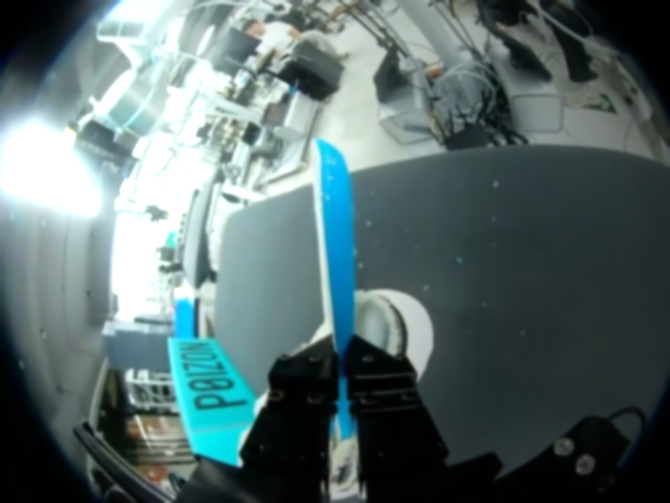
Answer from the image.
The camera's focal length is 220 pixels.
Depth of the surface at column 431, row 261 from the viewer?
Estimated at 16.8 cm.
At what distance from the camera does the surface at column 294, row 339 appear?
I'd say 27.9 cm.
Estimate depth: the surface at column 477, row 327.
Depth: 13.3 cm.
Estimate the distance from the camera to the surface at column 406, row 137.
It's about 86.2 cm away.
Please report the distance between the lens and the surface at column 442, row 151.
80.2 cm, roughly.
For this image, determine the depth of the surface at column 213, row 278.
Around 112.4 cm.
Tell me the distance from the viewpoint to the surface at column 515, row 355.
I'd estimate 10.7 cm.
